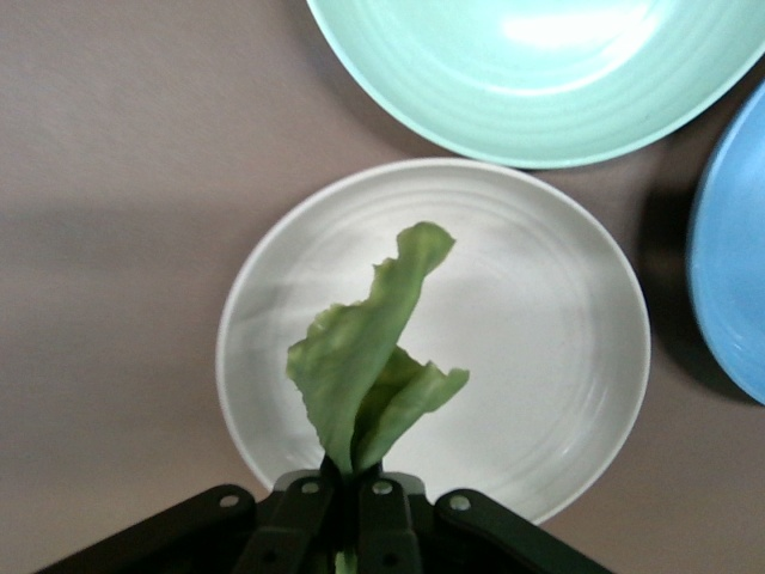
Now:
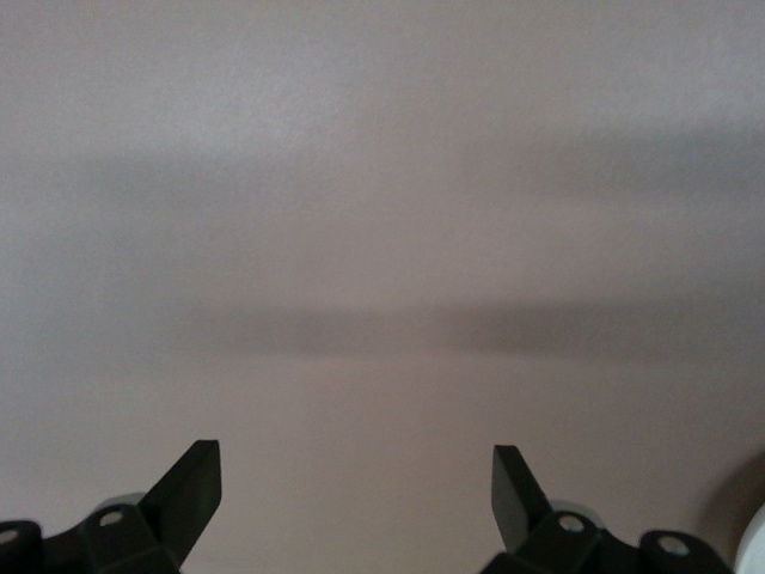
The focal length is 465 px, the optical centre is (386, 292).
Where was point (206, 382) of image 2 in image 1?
out of view
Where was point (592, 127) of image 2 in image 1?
out of view
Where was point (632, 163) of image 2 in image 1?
out of view
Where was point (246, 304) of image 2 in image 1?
out of view
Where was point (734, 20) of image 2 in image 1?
out of view
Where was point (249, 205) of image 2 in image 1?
out of view
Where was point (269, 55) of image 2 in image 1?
out of view
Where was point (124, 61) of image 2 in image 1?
out of view
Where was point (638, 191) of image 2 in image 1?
out of view
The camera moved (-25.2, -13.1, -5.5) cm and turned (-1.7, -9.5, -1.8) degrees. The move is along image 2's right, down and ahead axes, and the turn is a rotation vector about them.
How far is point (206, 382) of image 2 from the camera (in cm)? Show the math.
Match in image 1: out of view, so can't triangulate
Estimated depth ≈ 32.4 cm
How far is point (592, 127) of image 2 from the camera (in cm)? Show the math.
Match in image 1: out of view, so can't triangulate
Estimated depth ≈ 23.7 cm
